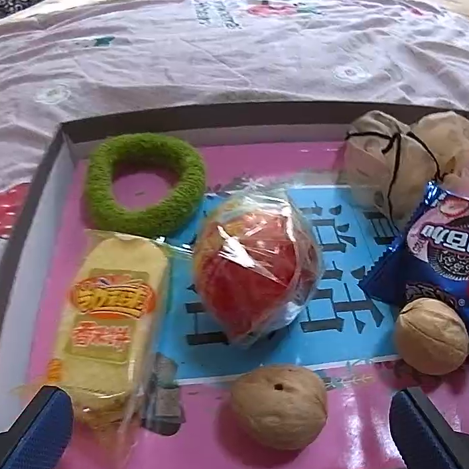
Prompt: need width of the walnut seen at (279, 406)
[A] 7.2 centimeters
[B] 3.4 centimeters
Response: B

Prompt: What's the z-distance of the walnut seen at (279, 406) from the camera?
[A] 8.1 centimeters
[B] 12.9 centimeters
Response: B

